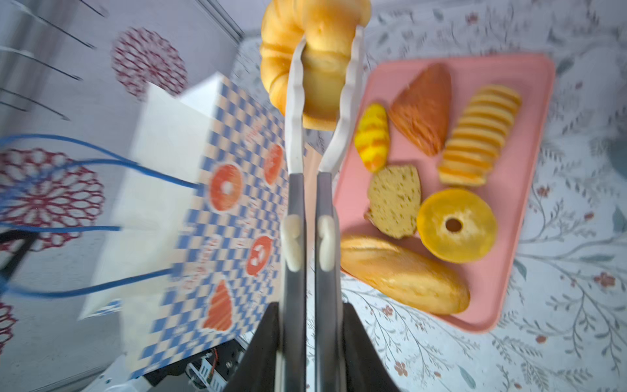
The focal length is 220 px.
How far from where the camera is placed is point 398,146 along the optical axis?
0.39 m

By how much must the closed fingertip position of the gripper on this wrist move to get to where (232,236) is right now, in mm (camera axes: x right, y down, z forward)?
(-87, -3, 152)

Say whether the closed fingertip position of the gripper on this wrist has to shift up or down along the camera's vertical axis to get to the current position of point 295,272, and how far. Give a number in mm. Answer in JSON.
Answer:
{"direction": "up", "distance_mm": 23}

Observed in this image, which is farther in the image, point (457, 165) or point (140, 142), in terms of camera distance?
point (457, 165)

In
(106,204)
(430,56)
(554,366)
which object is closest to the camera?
(554,366)

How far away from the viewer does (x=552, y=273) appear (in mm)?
273

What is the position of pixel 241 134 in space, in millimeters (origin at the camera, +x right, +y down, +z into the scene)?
(-76, -57, 237)

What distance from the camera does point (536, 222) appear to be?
11.39 inches

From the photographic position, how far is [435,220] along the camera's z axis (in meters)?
0.30

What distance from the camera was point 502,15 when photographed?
355mm

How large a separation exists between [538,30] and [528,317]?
1.258 ft

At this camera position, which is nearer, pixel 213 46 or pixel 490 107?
pixel 490 107

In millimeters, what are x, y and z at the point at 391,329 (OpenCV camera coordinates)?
(125, 204, 344)

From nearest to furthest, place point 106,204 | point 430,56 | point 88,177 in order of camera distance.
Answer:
1. point 430,56
2. point 88,177
3. point 106,204

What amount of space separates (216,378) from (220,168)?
49.4cm

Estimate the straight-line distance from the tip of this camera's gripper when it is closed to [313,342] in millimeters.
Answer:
177

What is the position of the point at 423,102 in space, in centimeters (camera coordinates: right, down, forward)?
(17.5, -12.8, 34.2)

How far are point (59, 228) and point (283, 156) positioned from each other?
0.57m

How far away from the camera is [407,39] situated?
42.5 cm

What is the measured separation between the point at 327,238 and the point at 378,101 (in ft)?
1.33

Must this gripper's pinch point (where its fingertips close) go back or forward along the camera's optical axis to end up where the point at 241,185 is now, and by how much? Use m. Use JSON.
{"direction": "forward", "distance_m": 0.151}

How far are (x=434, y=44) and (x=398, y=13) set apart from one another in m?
0.11

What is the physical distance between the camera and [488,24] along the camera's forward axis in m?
0.36

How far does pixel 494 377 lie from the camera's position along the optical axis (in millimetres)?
280

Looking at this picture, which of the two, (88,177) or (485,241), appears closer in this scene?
(485,241)

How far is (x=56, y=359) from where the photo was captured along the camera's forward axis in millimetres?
538

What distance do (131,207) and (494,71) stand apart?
54.8 centimetres
